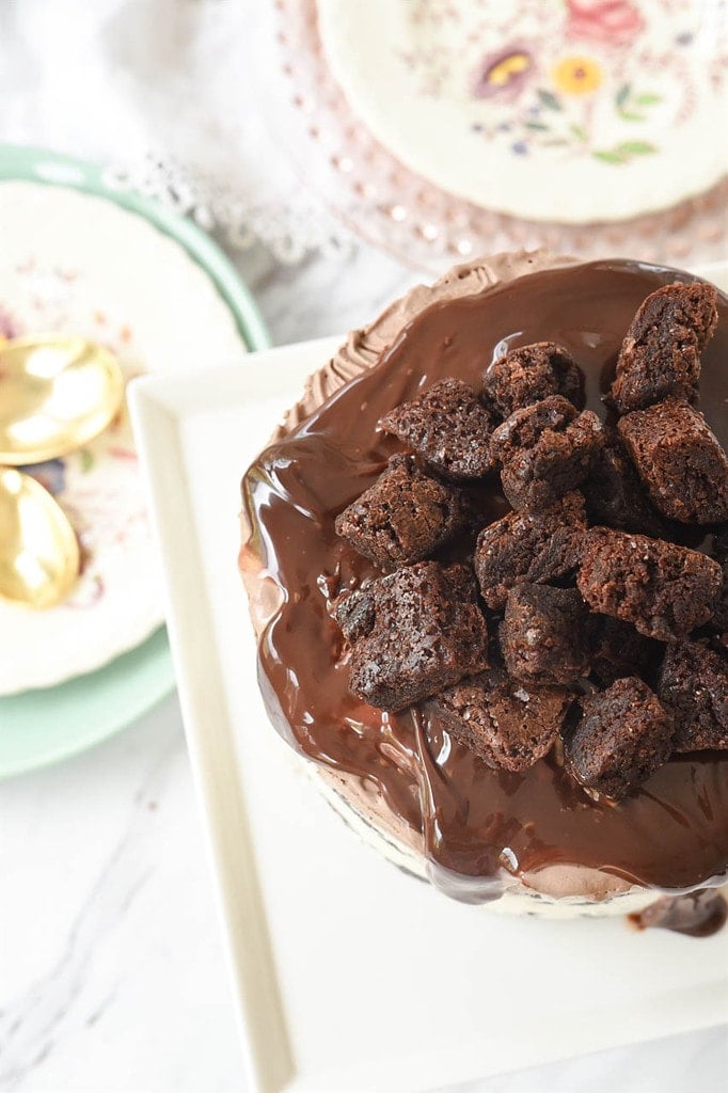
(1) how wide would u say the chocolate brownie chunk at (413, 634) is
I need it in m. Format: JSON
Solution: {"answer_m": 0.034}
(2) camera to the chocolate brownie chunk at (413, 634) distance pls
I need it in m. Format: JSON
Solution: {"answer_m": 0.414}
